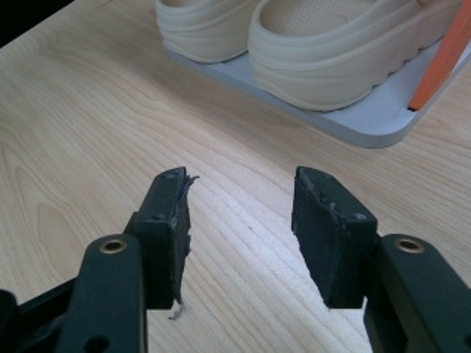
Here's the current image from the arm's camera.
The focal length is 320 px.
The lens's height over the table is 17 centimetres.
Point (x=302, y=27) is 4 centimetres above the table.
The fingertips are 8 centimetres off the table.
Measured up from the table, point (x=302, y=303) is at 0 centimetres.
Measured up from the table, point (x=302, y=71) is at 5 centimetres.
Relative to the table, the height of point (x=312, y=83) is 4 centimetres.
